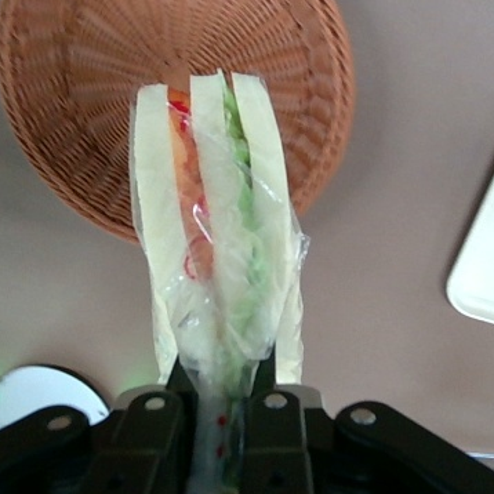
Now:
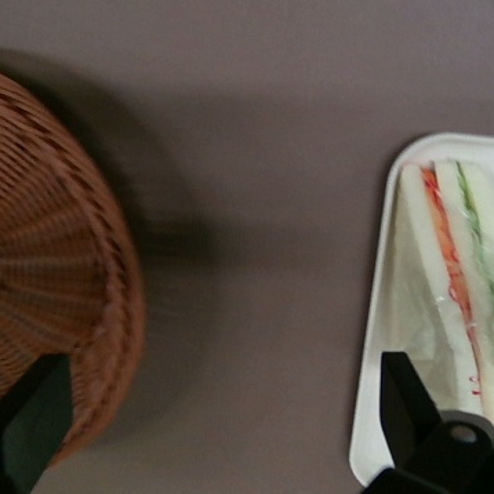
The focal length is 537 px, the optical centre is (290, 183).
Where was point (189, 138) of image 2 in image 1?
[396, 16]
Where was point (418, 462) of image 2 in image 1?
on the gripper
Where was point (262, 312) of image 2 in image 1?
[413, 162]
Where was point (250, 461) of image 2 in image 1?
[369, 276]
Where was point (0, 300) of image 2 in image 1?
hidden
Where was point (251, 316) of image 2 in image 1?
[403, 163]
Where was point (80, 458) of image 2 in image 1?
hidden
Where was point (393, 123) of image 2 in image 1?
out of view
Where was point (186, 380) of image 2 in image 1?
[339, 205]
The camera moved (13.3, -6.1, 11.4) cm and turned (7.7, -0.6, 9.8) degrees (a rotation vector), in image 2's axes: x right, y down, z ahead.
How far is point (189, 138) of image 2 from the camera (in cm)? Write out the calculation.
In image 1: (396, 16)
Lens distortion: small
With the camera's turn undone = (396, 16) rotated by (-7.7, 0.6, -9.8) degrees = (375, 76)
Disparity in x = 375 - 189 = 186 px
Pixels from centre = 375 - 290 = 85 px
Depth = (focal length * move right - pixels from centre * move ahead) / disparity = (537 * 13.3 - 85 * 11.4) / 186 = (7142.1 - 969) / 186 = 6173.1 / 186 = 33.2 cm
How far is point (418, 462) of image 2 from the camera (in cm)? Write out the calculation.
In image 1: it moves with the camera, so can't triangulate
Estimated depth ~ 9.6 cm
